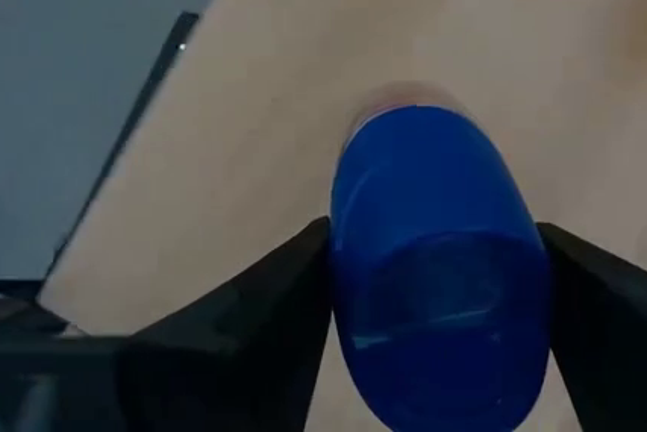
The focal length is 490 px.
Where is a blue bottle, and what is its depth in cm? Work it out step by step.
Position in the image: (435, 258)
Edges: (332, 268), (550, 268)
Apparent span = 550 - 332 = 218 px
Actual span ≈ 3.8 cm
Depth = focal length * actual span / apparent span = 490 * 3.8 / 218 = 8.5 cm
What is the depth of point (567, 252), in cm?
8.9
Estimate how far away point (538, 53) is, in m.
0.191
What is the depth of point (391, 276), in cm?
8.0
